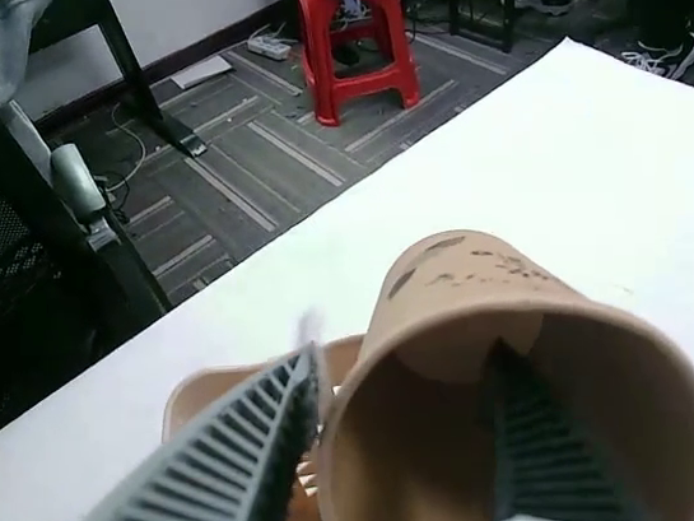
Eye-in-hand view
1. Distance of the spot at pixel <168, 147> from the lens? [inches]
The camera is 63.9 in from the spot at pixel <168, 147>.
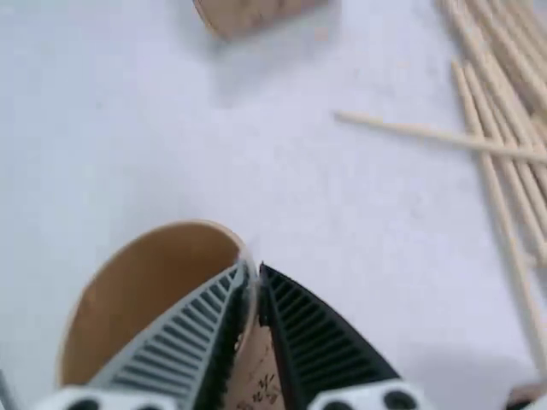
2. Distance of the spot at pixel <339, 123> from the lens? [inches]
The camera is 10.2 in from the spot at pixel <339, 123>.
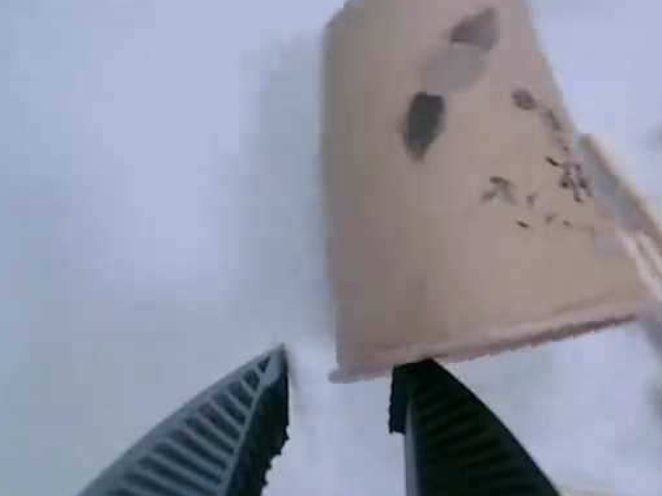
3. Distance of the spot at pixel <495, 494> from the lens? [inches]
The camera is 3.6 in from the spot at pixel <495, 494>.
